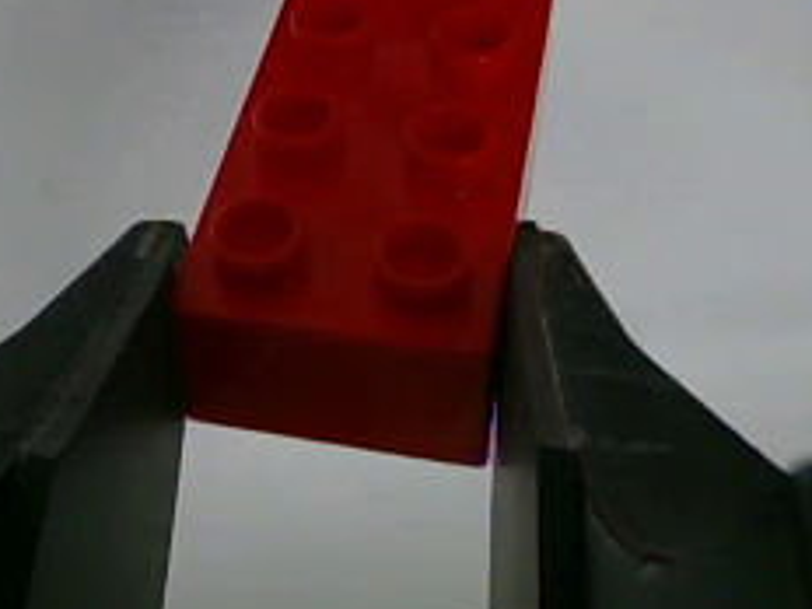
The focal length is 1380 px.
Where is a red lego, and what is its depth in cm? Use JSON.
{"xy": [355, 236], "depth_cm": 13.4}
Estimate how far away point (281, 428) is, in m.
0.135
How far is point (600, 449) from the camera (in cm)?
8.6
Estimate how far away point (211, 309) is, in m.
0.126
